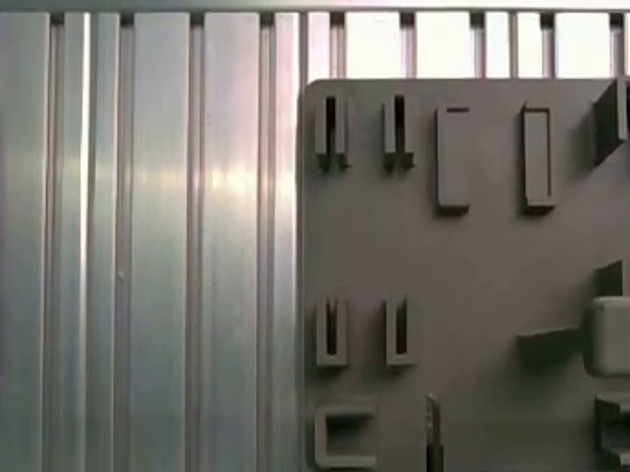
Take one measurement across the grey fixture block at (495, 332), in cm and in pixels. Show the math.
True size ≈ 21.4 cm
Edges: (494, 82), (496, 471)
Size in pixels = √((496 - 494)² + (471 - 82)²) = 389 px
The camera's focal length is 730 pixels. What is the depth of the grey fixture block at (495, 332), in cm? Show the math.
Depth = focal length · true size / size in pixels = 730 · 21.4 / 389 = 40.2 cm
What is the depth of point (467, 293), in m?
0.396
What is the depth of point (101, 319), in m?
0.400
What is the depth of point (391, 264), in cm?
39.6
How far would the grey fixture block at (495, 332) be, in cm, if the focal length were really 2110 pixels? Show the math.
Depth = focal length · true size / size in pixels = 2110 · 21.4 / 389 = 116.1 cm
